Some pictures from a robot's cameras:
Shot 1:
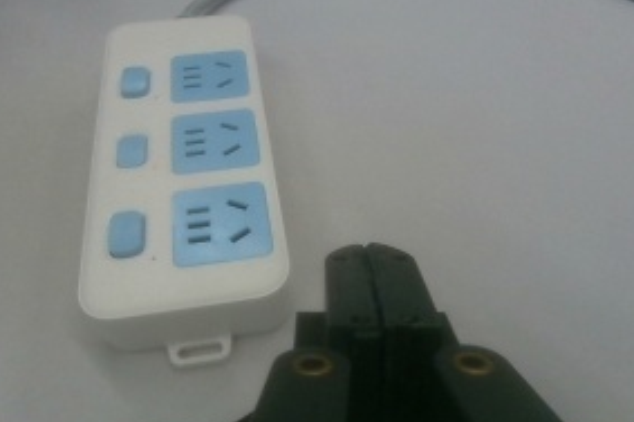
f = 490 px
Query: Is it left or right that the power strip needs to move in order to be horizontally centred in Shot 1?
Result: right
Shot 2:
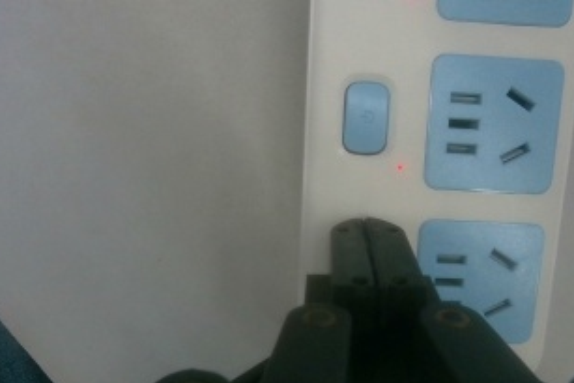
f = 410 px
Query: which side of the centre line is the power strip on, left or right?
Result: right
